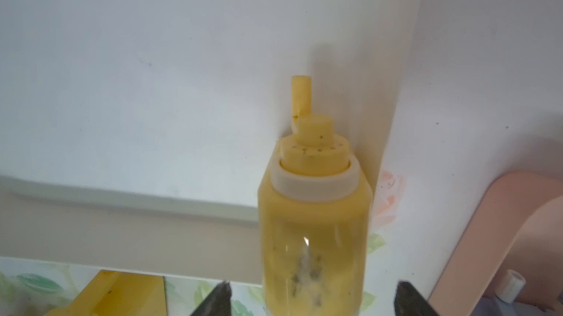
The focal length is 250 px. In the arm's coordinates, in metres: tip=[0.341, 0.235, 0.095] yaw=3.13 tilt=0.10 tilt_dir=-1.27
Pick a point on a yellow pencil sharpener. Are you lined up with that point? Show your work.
Yellow pencil sharpener: pixel (312, 227)
Going straight down, the gripper lands at: (314, 291)
Gap right in the picture ≈ -0.001 m
Gap up in the picture ≈ 0.028 m
Picture right, in the arm's axes = (cos(yaw), sin(yaw)) = (cos(3.13), sin(3.13)) = (-1.000, 0.012)
Picture up, in the arm's axes = (-sin(yaw), cos(yaw)) = (-0.012, -1.000)
Move = gap right · picture right + gap up · picture up = -0.001 · (-1.000, 0.012) + 0.028 · (-0.012, -1.000) = (0.001, -0.028) m
Target = tip + move = (0.341, 0.235) + (0.001, -0.028) = (0.342, 0.207) m
Length of the move = √(0.001² + (-0.028)²) = 0.028 m
Lined up (within 0.02 m)? 0.028 ≥ 0.02, so no
